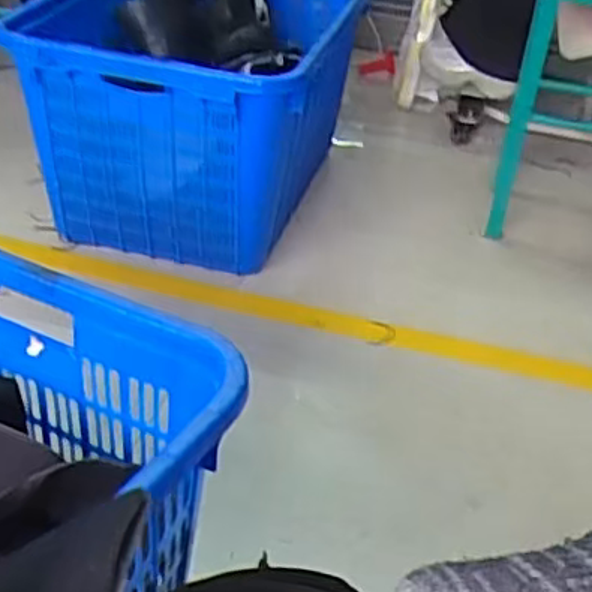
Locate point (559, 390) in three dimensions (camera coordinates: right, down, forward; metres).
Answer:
(0.413, 0.148, 1.314)

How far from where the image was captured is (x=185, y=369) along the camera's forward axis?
0.764 meters

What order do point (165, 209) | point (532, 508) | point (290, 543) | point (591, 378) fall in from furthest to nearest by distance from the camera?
point (165, 209) > point (591, 378) > point (532, 508) > point (290, 543)

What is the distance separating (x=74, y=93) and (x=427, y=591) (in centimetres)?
125.5

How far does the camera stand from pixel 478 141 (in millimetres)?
2148

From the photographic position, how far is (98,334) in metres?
0.797

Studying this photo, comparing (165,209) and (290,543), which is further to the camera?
(165,209)

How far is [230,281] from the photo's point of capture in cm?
153.0

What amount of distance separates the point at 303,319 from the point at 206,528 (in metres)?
0.493

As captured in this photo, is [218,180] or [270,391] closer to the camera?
[270,391]

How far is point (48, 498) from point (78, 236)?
0.886m

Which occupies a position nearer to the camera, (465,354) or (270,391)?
(270,391)

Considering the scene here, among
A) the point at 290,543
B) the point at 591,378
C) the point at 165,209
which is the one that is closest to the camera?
the point at 290,543

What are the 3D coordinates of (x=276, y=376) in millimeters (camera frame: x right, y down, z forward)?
(-30, 123, 1281)

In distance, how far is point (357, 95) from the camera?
272.8cm

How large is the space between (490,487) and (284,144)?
663mm

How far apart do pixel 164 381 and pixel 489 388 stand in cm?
68.4

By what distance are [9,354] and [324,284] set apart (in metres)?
0.762

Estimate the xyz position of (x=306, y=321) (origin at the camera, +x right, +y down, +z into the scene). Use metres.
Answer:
(0.018, 0.044, 1.437)

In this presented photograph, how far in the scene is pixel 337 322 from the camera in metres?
1.436

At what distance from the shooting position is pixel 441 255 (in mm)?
1705

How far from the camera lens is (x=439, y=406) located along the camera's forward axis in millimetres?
1266

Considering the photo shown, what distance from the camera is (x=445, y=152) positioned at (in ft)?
6.817
